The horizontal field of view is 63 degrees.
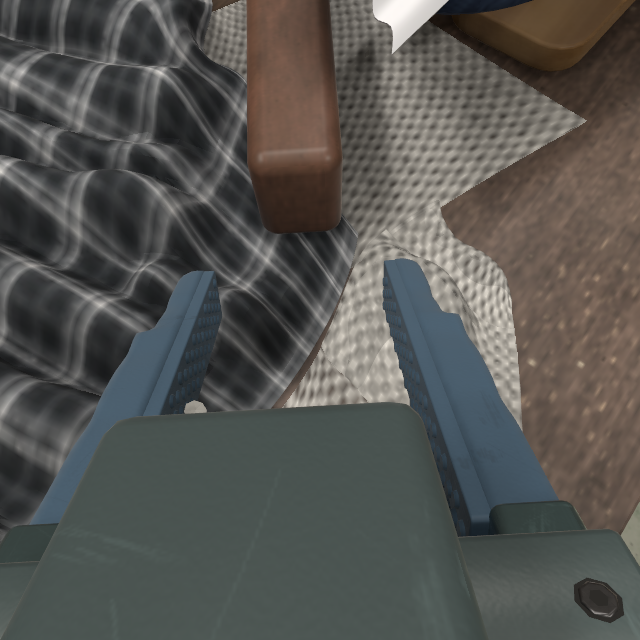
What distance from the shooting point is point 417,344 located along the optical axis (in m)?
0.119

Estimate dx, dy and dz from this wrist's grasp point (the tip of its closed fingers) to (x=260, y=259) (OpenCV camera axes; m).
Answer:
(-0.020, -0.016, 0.060)

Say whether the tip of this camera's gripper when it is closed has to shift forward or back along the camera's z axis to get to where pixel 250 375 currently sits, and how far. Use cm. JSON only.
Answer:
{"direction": "forward", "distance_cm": 3.7}

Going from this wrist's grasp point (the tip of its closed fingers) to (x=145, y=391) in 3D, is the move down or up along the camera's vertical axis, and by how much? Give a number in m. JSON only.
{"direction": "down", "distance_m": 0.025}

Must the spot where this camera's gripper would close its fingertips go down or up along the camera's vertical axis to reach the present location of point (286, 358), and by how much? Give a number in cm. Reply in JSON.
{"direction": "down", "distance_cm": 2.6}

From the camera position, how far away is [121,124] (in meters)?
0.235

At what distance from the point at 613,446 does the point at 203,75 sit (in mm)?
243

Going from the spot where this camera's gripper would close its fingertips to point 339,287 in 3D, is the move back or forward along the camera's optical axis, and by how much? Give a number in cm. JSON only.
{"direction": "forward", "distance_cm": 5.3}

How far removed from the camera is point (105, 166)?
223mm

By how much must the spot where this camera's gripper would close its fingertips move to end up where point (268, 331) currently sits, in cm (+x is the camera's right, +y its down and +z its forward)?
(-1.4, 1.5, 3.0)

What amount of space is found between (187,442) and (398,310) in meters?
0.098

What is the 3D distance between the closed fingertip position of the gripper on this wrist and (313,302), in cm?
5.1

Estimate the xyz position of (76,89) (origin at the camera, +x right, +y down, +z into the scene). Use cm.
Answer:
(-10.9, -10.4, 23.3)

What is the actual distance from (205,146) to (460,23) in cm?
14.8

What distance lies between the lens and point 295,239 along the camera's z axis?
23.0 centimetres

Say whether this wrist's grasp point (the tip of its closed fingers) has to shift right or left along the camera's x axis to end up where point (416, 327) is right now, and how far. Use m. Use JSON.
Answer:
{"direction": "right", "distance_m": 0.030}

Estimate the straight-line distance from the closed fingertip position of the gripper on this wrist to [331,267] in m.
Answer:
0.059

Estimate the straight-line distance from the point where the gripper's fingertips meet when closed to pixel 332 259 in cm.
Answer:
6.1

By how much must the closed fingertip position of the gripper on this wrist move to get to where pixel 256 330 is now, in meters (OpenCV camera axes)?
(-0.017, 0.014, 0.024)

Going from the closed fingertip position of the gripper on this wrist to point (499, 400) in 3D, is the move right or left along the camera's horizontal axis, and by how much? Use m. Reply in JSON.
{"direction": "right", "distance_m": 0.041}
